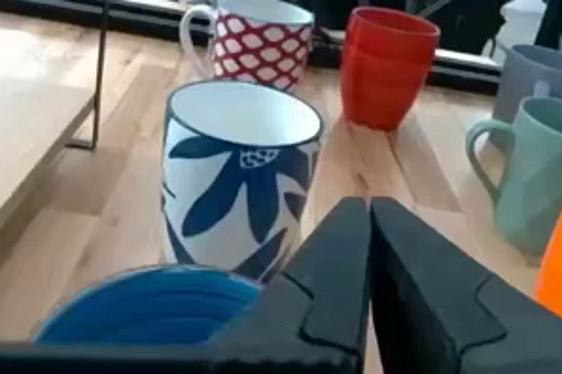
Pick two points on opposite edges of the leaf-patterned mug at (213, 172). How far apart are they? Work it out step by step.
True size: about 7.5 cm
Edge pixels: (163, 162), (308, 192)
Size in pixels = sqrt((308 - 163)^2 + (192 - 162)^2) = 148 px
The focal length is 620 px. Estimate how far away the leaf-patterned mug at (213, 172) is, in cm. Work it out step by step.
Distance from the camera = focal length * true size / size in pixels = 620 * 7.5 / 148 = 31.4 cm
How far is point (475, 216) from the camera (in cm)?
48.5
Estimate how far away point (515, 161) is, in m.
0.452
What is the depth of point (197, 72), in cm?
64.2
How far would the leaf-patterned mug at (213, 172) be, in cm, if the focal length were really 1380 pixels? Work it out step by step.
Distance from the camera = focal length * true size / size in pixels = 1380 * 7.5 / 148 = 69.9 cm
